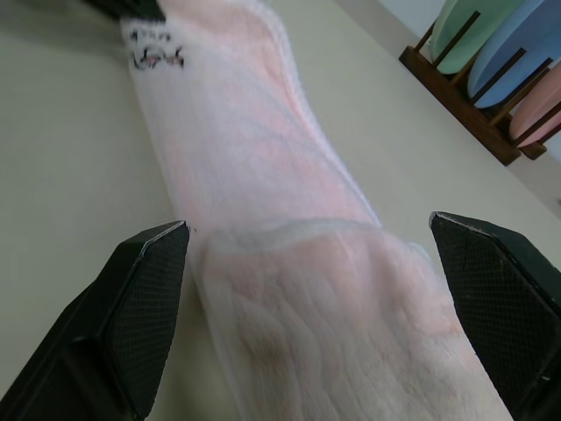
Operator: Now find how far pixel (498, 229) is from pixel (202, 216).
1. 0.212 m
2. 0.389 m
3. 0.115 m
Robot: 3
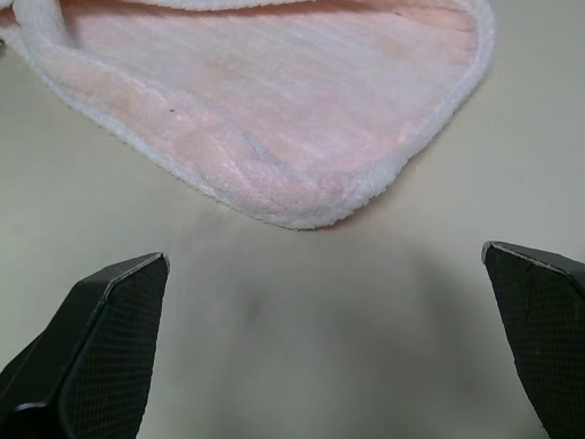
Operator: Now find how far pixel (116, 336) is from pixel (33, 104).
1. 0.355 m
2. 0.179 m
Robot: 2
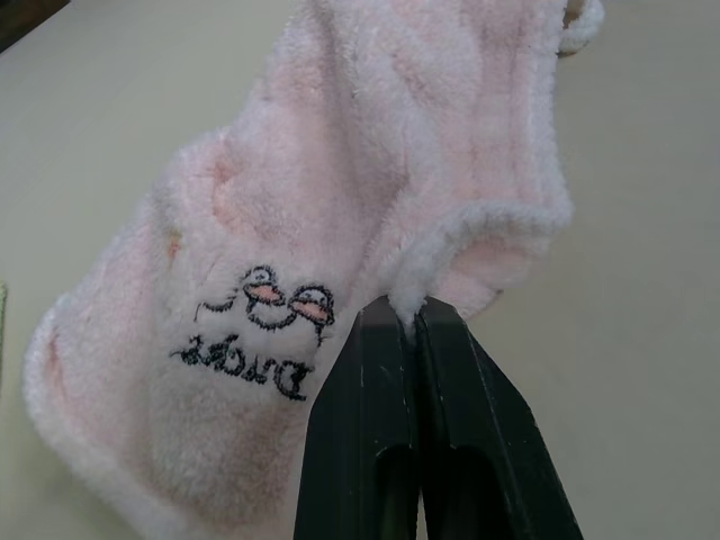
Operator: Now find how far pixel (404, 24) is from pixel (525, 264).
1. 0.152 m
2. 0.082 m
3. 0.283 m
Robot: 2
